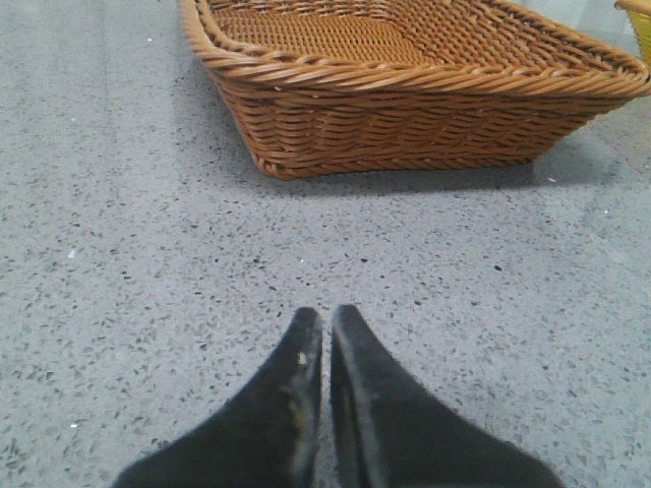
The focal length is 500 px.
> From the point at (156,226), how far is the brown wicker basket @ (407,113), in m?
It comes to 0.120m.
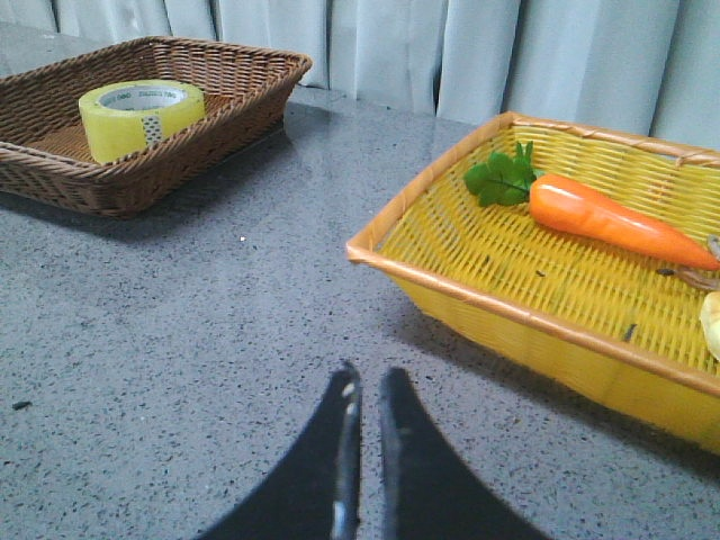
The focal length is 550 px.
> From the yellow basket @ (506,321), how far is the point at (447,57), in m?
It comes to 0.452m.
